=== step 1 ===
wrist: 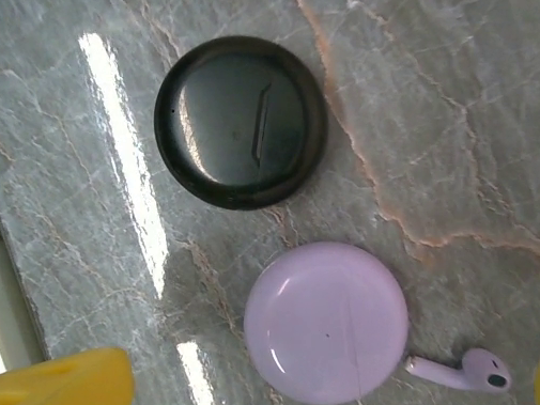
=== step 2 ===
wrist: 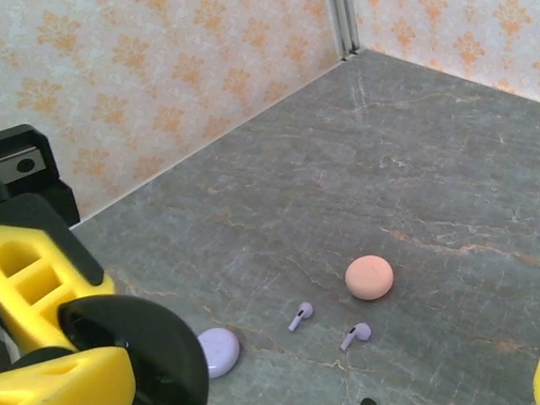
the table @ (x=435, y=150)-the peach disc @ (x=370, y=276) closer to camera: The peach disc
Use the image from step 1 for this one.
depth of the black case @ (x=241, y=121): 4.5 inches
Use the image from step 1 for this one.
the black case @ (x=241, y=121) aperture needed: 1.9 inches
